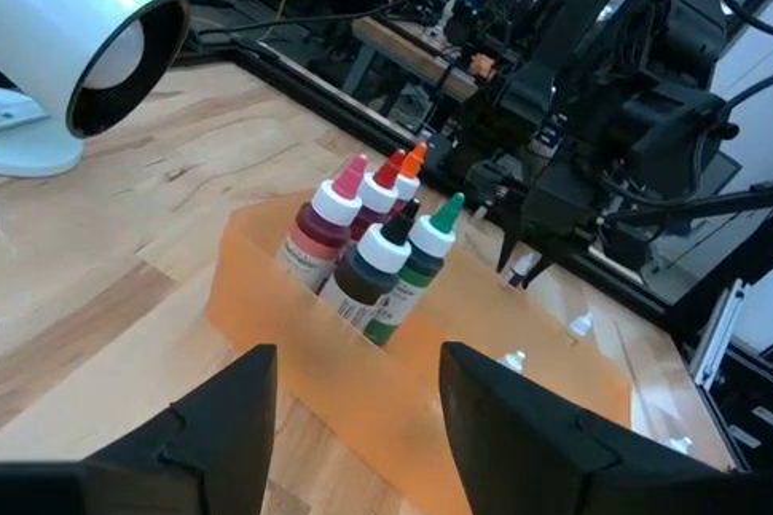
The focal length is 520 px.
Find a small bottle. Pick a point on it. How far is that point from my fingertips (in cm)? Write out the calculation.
Where the fingertips would meet: at (364, 369), depth ≈ 11.0 cm
Small bottle: at (364, 279), depth ≈ 30.3 cm
Forward = object depth − fingertip depth = 30.3 − 11.0 = 19.3 cm
Right of the fingertips ≈ 1.8 cm
Down from the fingertips ≈ -1.9 cm
Total distance = √(forward² + right² + down²) = √(19.3² + 1.8² + (-1.9)²) = 19.5 cm
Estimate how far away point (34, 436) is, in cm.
22.5
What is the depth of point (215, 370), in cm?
30.4
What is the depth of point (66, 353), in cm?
26.4
